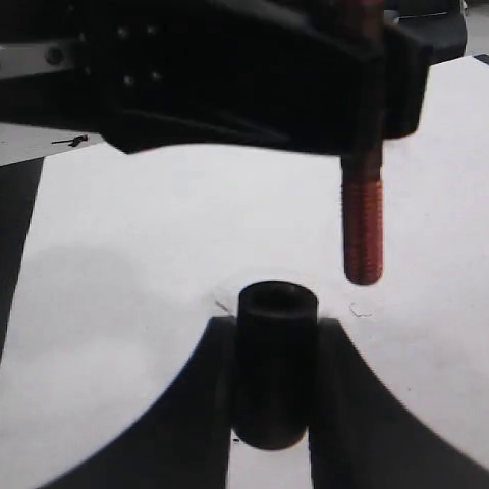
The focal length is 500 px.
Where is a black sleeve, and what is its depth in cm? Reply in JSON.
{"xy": [276, 372], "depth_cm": 9.7}
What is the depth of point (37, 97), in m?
0.12
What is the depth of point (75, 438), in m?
0.29
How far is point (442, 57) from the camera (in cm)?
171.7
